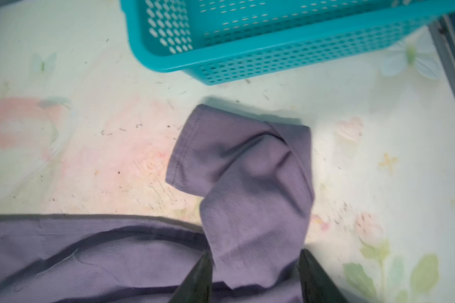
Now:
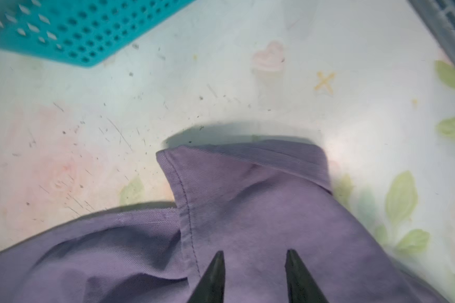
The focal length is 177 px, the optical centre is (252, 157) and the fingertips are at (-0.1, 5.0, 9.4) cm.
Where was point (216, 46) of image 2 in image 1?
[311, 105]
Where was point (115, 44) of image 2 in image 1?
[236, 75]
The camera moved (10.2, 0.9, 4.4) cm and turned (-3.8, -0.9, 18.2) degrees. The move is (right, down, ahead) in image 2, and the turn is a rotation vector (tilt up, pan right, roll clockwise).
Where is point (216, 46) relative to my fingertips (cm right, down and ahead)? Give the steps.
Match in image 1: (311, 105)
Lens distortion: small
With the camera's turn undone = (311, 105) rotated by (3.8, 0.9, -18.2) degrees = (294, 75)
Parallax in x = 294 - 216 = 78 px
Pixels from centre = 294 - 252 = 42 px
Depth = (focal length · move right - pixels from centre · move ahead) / parallax = (177 · 10.2 - 42 · 4.4) / 78 = (1805.4 - 184.8) / 78 = 1620.6 / 78 = 20.8 cm
Right of the camera ≈ -4.3 cm
Down from the camera ≈ -12.2 cm
From the fingertips = (right, down, depth) - fingertips = (-4.3, -12.2, 20.8) - (-0.1, 5.0, 9.4) = (-4.2, -17.2, 11.4) cm
Between the fingers? no
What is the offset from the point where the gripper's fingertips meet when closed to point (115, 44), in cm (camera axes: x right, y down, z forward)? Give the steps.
Match in image 1: (236, 75)
Lens distortion: small
With the camera's turn undone = (236, 75) rotated by (3.8, 0.9, -18.2) degrees = (211, 70)
Parallax in x = 211 - 115 = 96 px
Pixels from centre = 211 - 252 = -41 px
Depth = (focal length · move right - pixels from centre · move ahead) / parallax = (177 · 10.2 - (-41) · 4.4) / 96 = (1805.4 - (-180.4)) / 96 = 1985.8 / 96 = 20.7 cm
Right of the camera ≈ -16.2 cm
Down from the camera ≈ -12.4 cm
From the fingertips = (right, down, depth) - fingertips = (-16.2, -12.4, 20.7) - (-0.1, 5.0, 9.4) = (-16.1, -17.4, 11.3) cm
Between the fingers? no
